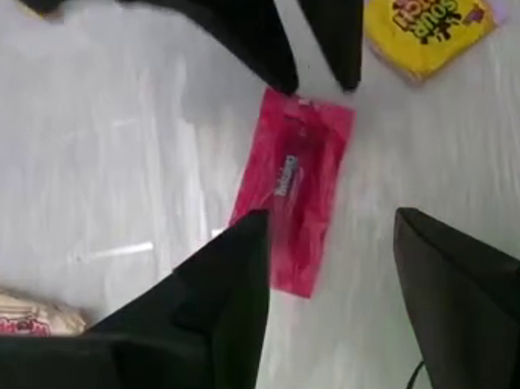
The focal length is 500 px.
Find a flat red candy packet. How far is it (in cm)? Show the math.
Position in the image: (292, 185)
Edge pixels: (242, 183), (332, 204)
Apparent size = sqrt((332 - 242)^2 + (204 - 183)^2) = 92 px
Real size ≈ 5.5 cm
Depth = focal length * real size / apparent size = 500 * 5.5 / 92 = 29.9 cm
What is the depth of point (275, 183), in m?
0.289
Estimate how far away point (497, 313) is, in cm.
6.5
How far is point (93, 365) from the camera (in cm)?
3.5
